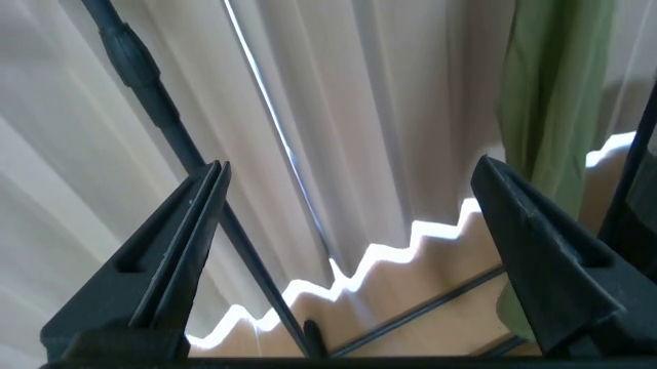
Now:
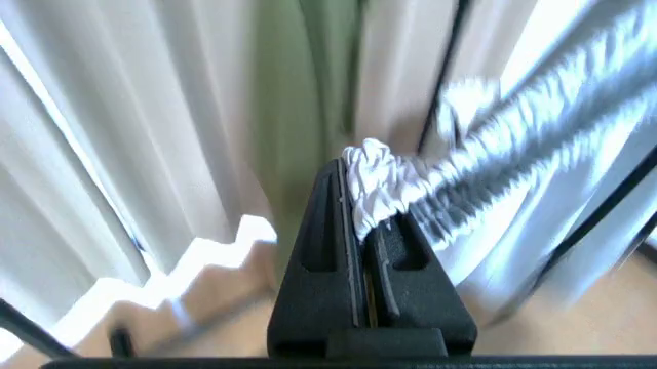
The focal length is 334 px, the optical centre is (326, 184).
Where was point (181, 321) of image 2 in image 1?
[364, 318]
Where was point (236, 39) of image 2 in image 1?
[424, 22]
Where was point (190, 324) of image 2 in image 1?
[373, 322]
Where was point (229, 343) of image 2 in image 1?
[416, 345]
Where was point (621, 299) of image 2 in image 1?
out of view
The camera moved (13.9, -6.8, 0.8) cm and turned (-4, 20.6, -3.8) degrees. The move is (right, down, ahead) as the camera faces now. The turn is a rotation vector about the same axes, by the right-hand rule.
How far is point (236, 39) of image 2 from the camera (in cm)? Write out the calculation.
Same point in image 1: (424, 22)
Lens distortion: small
With the camera's turn undone = (424, 22) rotated by (4, -20.6, 3.8) degrees = (314, 3)
Disparity in x = 314 − 236 = 78 px
Pixels from centre = 314 − 326 = -12 px
Depth = (focal length × move right − pixels from centre × move ahead) ÷ disparity = (334 × 13.9 − (-12) × 0.8) ÷ 78 = (4642.6 − (-9.6)) ÷ 78 = 4652.2 ÷ 78 = 59.6 cm
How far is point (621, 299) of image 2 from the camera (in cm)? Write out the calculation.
Same point in image 1: out of view, so can't triangulate
Depth ≈ 98.4 cm
